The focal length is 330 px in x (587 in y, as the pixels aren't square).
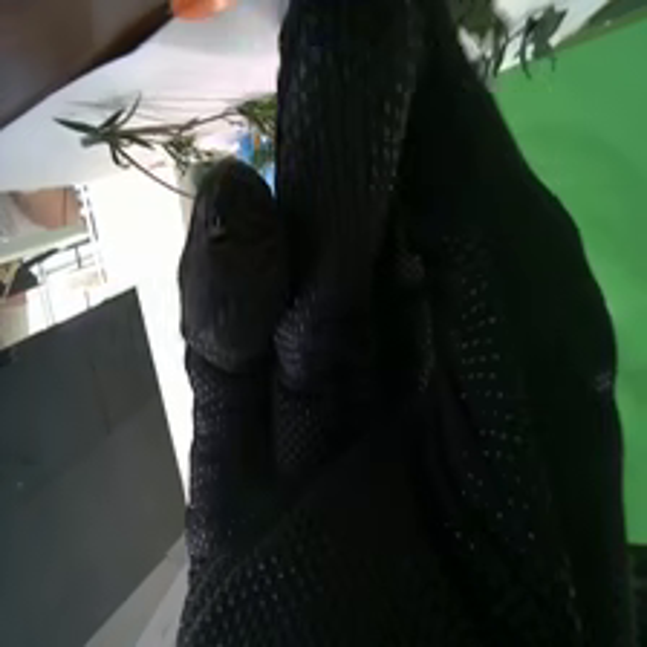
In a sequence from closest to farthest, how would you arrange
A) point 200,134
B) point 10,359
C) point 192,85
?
point 192,85 < point 200,134 < point 10,359

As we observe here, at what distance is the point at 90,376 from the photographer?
2.120ft

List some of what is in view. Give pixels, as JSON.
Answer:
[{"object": "leafy sprig", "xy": [145, 137]}]

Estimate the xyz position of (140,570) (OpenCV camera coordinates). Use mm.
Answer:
(-404, 305, 701)

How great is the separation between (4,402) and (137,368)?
21.4 centimetres

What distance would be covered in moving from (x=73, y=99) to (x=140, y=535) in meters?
0.740

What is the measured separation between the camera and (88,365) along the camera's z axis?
64.5 centimetres

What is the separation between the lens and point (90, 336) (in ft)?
2.138

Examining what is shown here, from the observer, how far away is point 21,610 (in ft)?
1.798

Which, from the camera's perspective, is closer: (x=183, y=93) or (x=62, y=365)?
(x=183, y=93)

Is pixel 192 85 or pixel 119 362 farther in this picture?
pixel 119 362

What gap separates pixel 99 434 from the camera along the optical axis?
0.653 meters

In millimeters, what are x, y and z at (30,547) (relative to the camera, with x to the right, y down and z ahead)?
(-512, 221, 561)

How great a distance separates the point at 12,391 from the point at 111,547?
0.239m

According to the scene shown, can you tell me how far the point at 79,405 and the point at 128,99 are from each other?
66.2 centimetres

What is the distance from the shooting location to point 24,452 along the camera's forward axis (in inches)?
22.13

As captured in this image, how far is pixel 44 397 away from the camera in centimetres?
58.8

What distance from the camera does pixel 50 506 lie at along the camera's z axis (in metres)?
0.585
